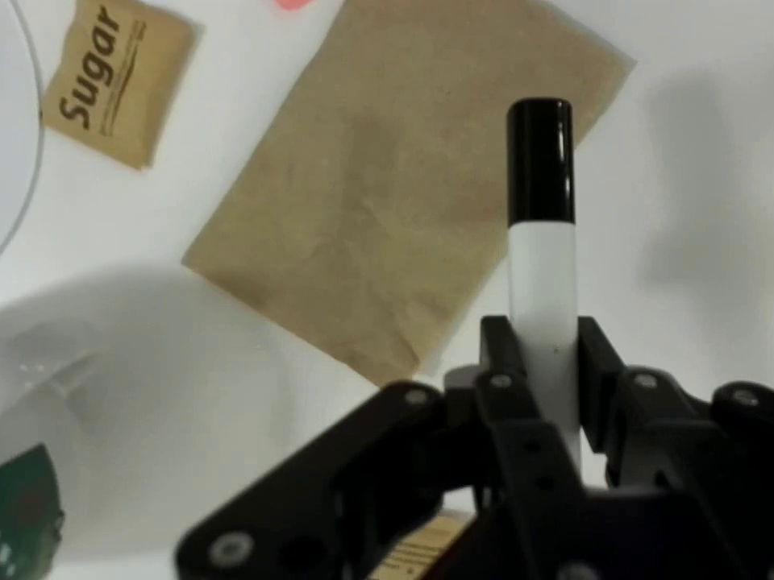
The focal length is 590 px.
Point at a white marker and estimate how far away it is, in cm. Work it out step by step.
Location: (541, 188)
Edges: (510, 284), (576, 282)
Apparent size = sqrt((576 - 510)^2 + (284 - 282)^2) = 66 px
Actual size ≈ 1.7 cm
Distance from the camera = focal length * actual size / apparent size = 590 * 1.7 / 66 = 15.2 cm
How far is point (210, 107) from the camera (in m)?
0.231
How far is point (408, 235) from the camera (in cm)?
23.4
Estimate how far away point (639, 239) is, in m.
0.238
